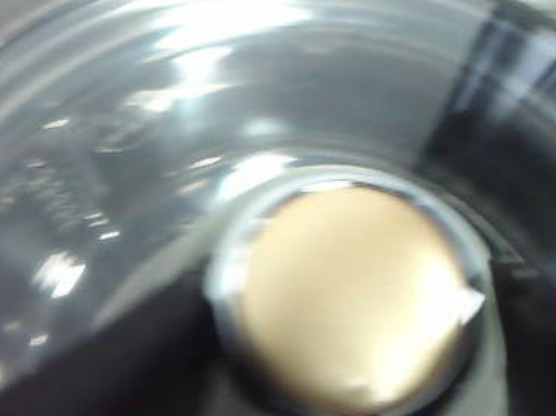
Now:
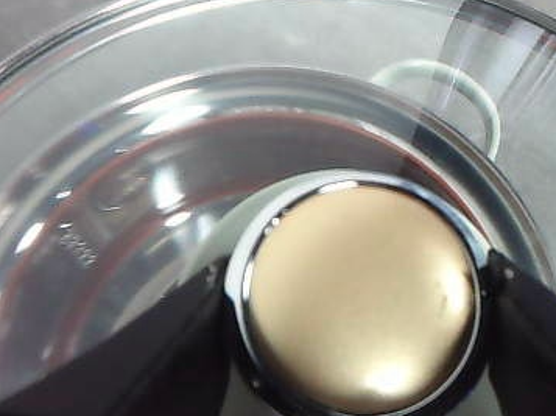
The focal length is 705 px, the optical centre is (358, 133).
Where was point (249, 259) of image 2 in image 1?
moved
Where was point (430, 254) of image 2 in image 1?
moved
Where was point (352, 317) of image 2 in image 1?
moved
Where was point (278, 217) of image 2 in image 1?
moved
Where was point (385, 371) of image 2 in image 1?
moved
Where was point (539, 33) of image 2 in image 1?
moved
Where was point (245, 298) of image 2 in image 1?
moved
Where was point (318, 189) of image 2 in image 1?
moved
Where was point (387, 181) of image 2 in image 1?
moved
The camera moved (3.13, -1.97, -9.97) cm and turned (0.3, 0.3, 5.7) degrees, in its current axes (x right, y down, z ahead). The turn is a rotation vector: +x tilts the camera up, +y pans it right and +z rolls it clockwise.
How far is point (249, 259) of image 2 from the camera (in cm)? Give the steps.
Same point in image 1: it moved, so can't triangulate
Estimated depth ≈ 11.2 cm
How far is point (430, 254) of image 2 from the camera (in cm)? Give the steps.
Same point in image 1: it moved, so can't triangulate
Estimated depth ≈ 11.1 cm
